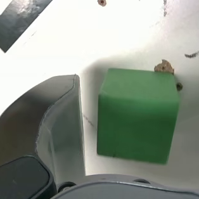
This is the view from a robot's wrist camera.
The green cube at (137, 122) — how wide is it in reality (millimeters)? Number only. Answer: 40
